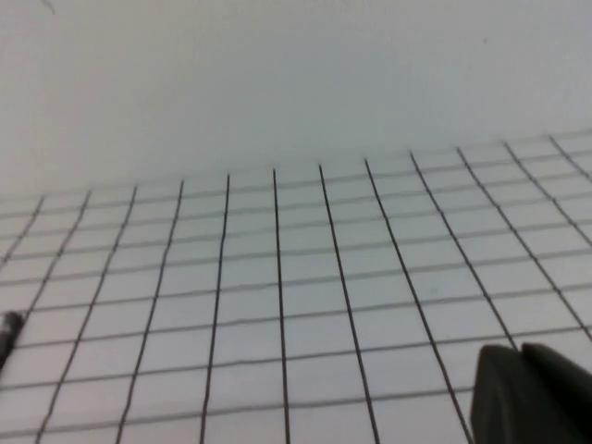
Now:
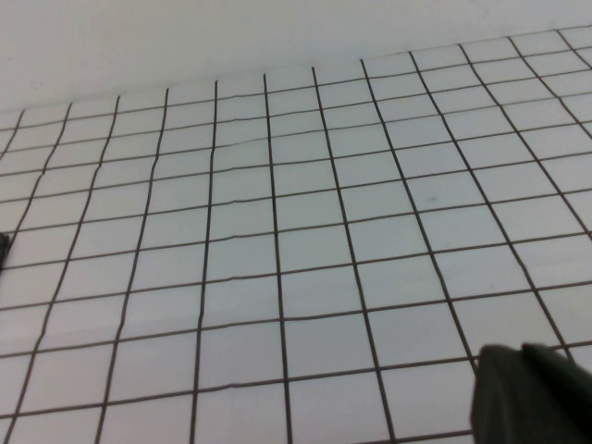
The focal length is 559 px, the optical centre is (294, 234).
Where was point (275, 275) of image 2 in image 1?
[280, 360]
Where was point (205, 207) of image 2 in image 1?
[214, 292]
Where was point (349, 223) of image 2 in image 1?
[352, 311]
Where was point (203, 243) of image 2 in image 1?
[210, 327]
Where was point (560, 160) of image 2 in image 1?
[555, 259]
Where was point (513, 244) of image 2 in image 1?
[512, 337]
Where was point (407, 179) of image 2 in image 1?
[409, 272]
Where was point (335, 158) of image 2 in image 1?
[339, 249]
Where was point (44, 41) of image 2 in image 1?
[71, 134]
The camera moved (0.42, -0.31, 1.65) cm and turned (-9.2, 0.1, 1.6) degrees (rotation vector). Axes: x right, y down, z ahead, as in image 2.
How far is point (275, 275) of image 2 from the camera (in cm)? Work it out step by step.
In image 1: (280, 360)
Lens distortion: small
With the camera's turn undone = (280, 360) rotated by (9.2, -0.1, -1.6) degrees = (282, 269)
Disparity in x = 282 - 275 = 7 px, too small to triangulate
Depth ≈ 37.8 cm
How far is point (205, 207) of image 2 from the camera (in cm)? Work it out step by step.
In image 1: (214, 292)
Lens distortion: small
With the camera's turn undone = (214, 292) rotated by (9.2, -0.1, -1.6) degrees = (214, 204)
Disparity in x = 214 - 205 = 9 px, too small to triangulate
Depth ≈ 42.9 cm
